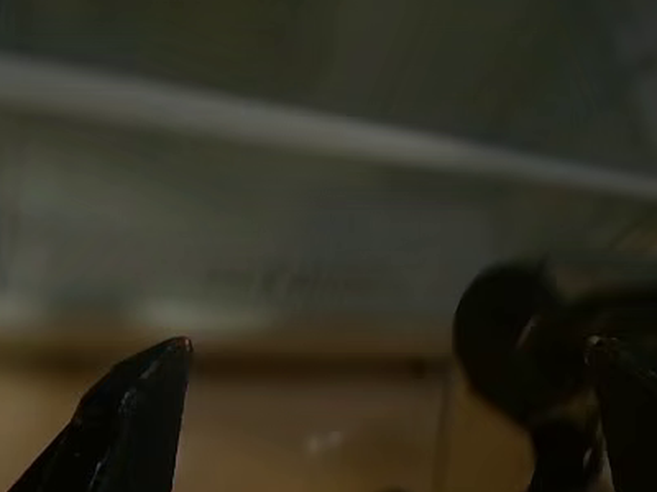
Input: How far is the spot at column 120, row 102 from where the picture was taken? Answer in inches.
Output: 12.2 inches
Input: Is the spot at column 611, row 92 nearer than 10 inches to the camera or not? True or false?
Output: false
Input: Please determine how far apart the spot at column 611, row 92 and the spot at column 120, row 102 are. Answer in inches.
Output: 15.3 inches
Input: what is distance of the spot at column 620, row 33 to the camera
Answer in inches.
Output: 20.7 inches
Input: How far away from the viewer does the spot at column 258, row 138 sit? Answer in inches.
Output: 13.4 inches
